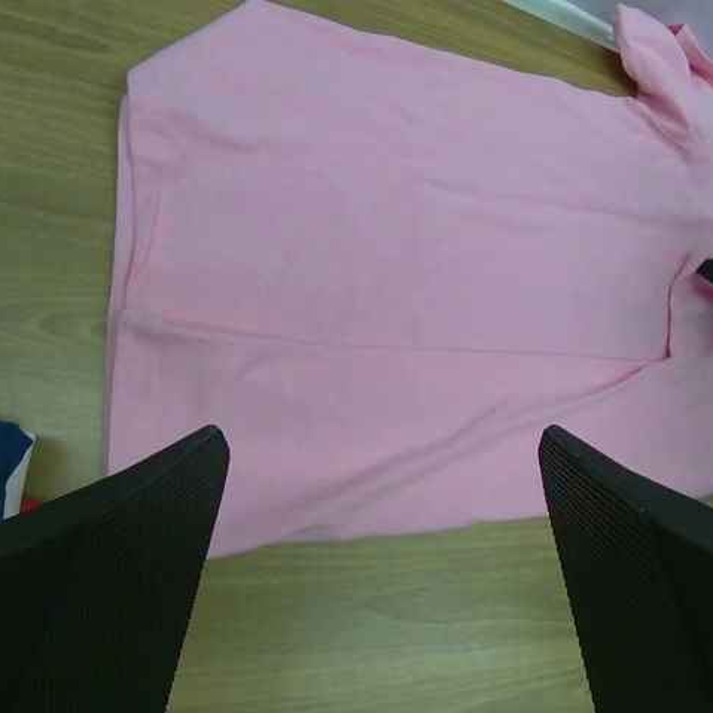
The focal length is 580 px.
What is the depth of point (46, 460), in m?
0.286
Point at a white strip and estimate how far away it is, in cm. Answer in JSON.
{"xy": [576, 26], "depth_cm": 49.6}
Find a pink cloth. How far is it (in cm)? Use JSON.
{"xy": [402, 256], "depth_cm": 38.7}
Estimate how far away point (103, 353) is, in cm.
30.5
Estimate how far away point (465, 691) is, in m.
0.358
